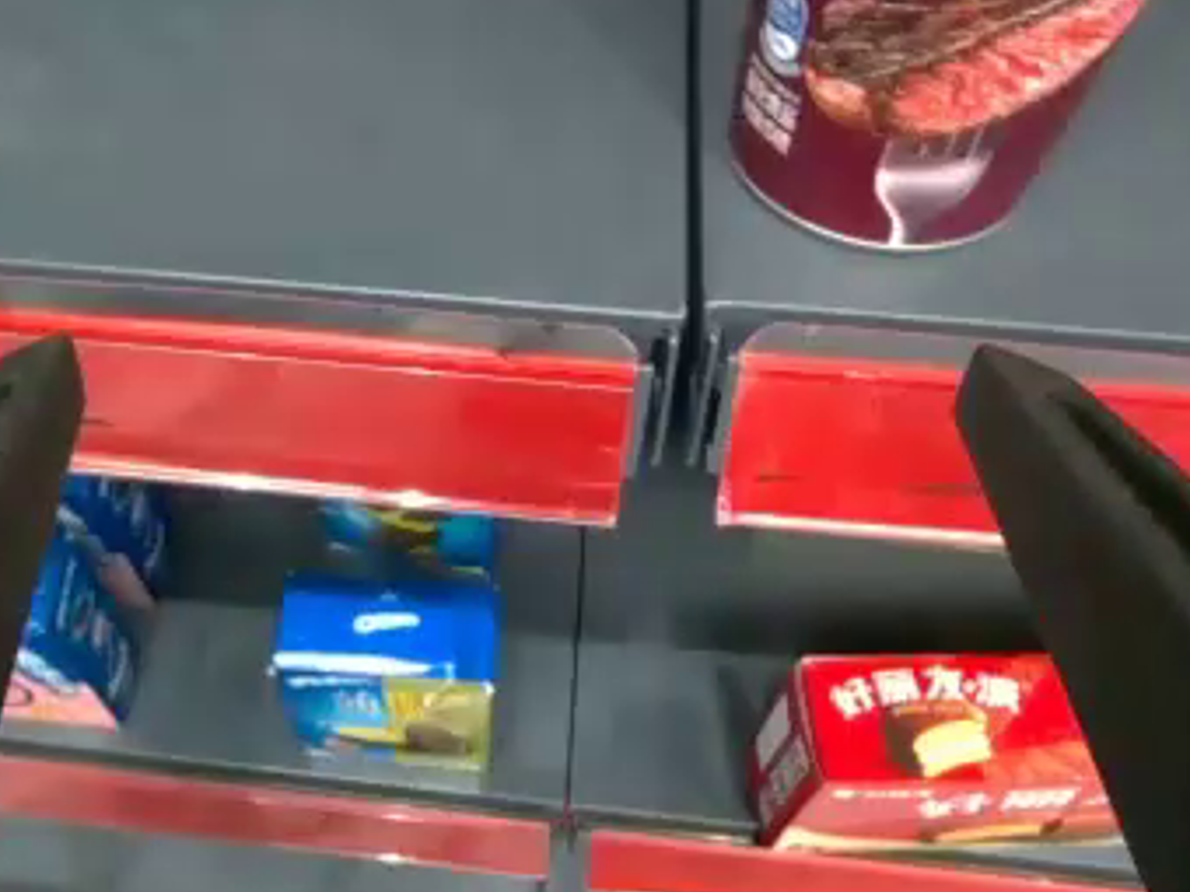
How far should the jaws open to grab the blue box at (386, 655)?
3.5 inches.

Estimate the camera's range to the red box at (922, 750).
17.9 inches.

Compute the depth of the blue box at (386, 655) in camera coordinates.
18.1 inches.

